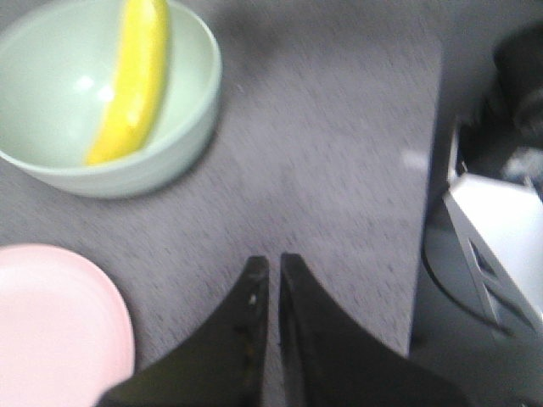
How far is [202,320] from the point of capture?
1.072 ft

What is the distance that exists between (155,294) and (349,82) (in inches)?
11.48

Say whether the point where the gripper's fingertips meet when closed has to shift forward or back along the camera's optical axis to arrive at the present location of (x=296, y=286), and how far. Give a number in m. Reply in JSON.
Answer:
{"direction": "back", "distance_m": 0.024}

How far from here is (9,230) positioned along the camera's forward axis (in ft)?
1.216

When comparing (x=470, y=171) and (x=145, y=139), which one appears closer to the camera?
(x=145, y=139)

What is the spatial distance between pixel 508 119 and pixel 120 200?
15.47 inches

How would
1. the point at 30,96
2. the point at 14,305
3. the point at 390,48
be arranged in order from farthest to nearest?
the point at 390,48
the point at 30,96
the point at 14,305

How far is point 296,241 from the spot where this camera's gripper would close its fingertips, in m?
0.243

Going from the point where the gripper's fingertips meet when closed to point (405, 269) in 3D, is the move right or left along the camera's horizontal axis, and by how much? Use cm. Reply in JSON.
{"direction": "right", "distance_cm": 10.9}

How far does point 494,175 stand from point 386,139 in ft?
0.568

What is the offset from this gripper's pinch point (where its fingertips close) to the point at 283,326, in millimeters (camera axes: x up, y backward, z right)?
(-2, 12, 3)

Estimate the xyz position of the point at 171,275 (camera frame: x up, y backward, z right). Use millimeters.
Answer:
(-73, -346, -83)

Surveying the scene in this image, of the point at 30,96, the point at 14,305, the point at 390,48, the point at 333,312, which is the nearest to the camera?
the point at 333,312

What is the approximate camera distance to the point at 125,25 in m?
0.369

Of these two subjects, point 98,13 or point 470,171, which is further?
point 470,171

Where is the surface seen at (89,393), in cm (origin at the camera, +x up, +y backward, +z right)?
(-14.5, -29.6, -12.8)

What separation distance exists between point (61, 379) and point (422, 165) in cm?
34.5

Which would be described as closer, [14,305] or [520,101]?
[14,305]

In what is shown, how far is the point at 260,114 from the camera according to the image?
1.432ft

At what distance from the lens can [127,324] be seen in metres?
0.301

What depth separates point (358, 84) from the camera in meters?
0.453

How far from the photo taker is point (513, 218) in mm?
493

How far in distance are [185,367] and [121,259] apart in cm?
31.7

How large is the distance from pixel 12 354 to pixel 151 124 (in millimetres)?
210

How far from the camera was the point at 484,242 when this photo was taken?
49.5 cm

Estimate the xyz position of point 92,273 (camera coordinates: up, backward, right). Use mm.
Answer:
(-68, -328, -140)

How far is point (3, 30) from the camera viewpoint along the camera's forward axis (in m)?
0.513
